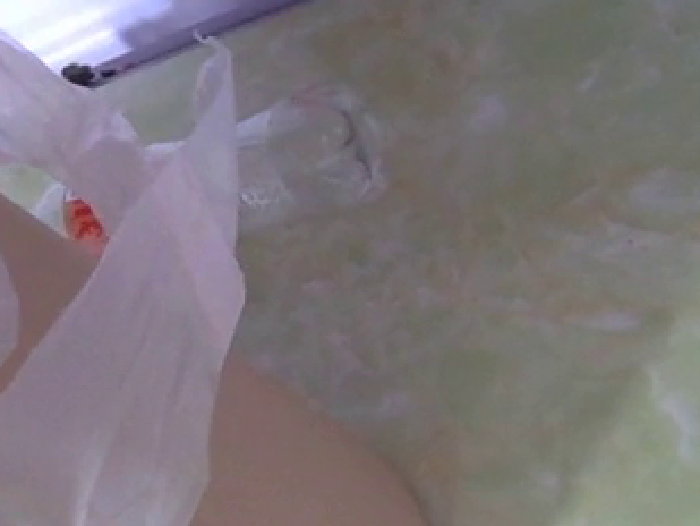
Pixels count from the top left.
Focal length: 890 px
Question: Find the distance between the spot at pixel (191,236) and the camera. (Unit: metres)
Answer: 0.169 metres.

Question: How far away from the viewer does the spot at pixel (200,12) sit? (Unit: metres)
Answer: 0.580 metres.

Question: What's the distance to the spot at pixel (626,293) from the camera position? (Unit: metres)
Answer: 0.356 metres.

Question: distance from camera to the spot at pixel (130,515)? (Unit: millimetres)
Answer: 154 millimetres.

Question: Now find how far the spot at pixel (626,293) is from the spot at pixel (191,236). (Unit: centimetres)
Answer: 23.6 centimetres.

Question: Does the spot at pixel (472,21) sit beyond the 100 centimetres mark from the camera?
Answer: No.

